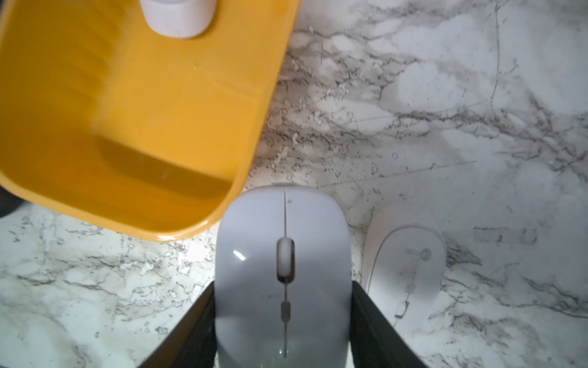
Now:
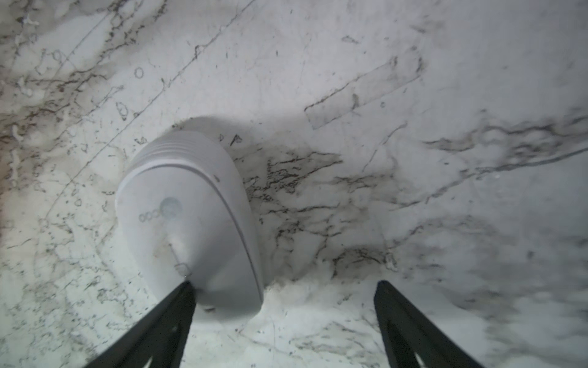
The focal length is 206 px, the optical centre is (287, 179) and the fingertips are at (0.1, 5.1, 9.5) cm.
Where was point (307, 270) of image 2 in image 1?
[437, 315]
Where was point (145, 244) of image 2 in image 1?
[398, 265]
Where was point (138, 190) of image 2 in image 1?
[411, 236]
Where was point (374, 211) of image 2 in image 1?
[486, 300]
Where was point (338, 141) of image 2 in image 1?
[484, 253]
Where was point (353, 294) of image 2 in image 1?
[457, 341]
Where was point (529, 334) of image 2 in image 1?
out of view
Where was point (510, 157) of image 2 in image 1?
[557, 305]
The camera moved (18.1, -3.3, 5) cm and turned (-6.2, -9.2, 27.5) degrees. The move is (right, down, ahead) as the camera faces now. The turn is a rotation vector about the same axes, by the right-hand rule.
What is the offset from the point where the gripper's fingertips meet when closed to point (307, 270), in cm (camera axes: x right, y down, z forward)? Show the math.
Match in image 1: (437, 315)
Lens distortion: small
With the camera's turn undone = (437, 315) rotated by (6.2, 9.2, -27.5) degrees = (534, 205)
Shift in x = 534 − 307 = 227 px
Pixels from centre = 534 − 287 = 247 px
Depth = (focal length × move right − pixels from centre × move ahead) / shift = (206 × 18.1 − 247 × 5) / 227 = (3728.6 − 1235) / 227 = 2493.6 / 227 = 11.0 cm
Right of the camera ≈ 1.1 cm
Down from the camera ≈ 4.5 cm
Offset = (right, down, depth) − fingertips = (1.1, 4.5, 11.0) − (0.1, 5.1, 9.5) = (1.0, -0.6, 1.5) cm
Between the fingers? no
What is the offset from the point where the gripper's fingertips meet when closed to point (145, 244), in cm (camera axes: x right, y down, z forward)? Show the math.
Match in image 1: (398, 265)
Lens distortion: small
With the camera's turn undone = (398, 265) rotated by (6.2, 9.2, -27.5) degrees = (466, 175)
Shift in x = 466 − 145 = 321 px
Pixels from centre = 466 − 287 = 179 px
Depth = (focal length × move right − pixels from centre × move ahead) / shift = (206 × 18.1 − 179 × 5) / 321 = (3728.6 − 895) / 321 = 2833.6 / 321 = 8.8 cm
Right of the camera ≈ -6.1 cm
Down from the camera ≈ 2.6 cm
Offset = (right, down, depth) − fingertips = (-6.1, 2.6, 8.8) − (0.1, 5.1, 9.5) = (-6.2, -2.5, -0.7) cm
Between the fingers? no
